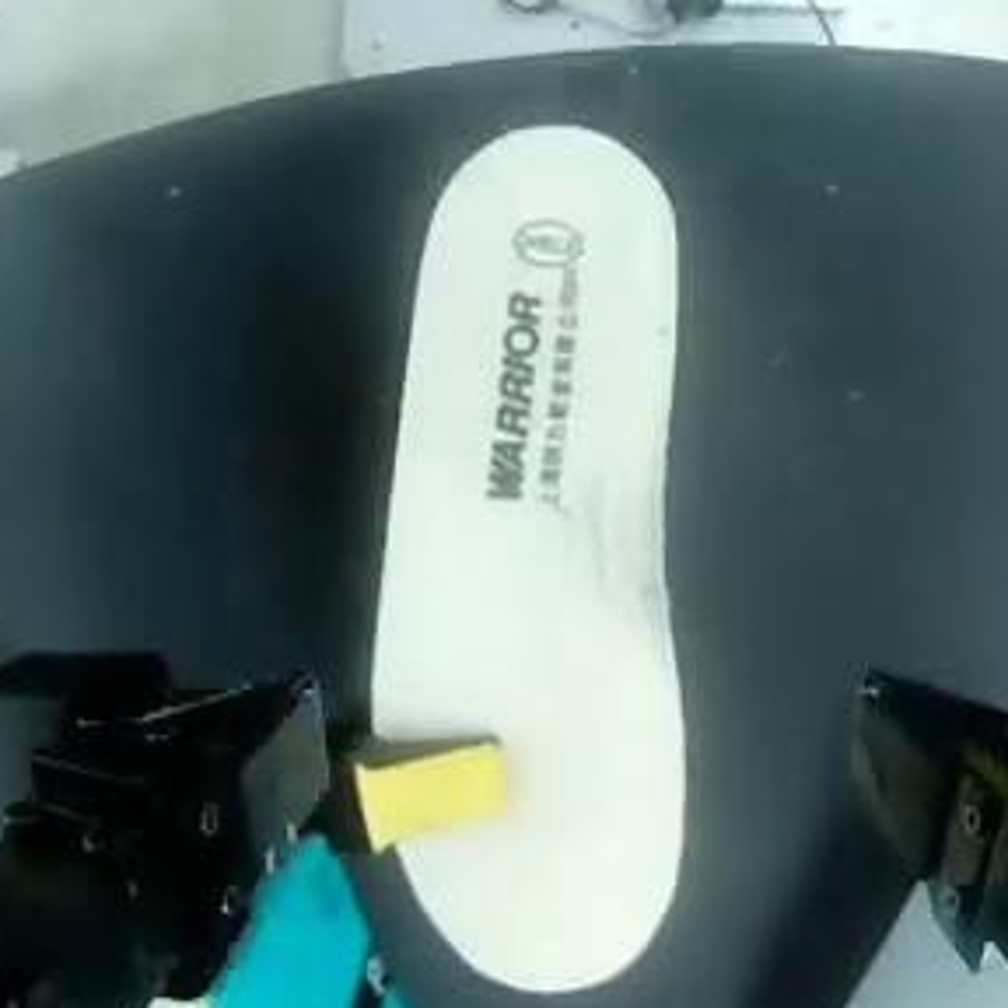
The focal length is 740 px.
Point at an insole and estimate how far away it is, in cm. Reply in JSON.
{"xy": [519, 603], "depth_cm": 18.3}
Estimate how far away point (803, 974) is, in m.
0.390
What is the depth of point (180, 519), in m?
0.350
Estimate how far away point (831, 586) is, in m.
0.328
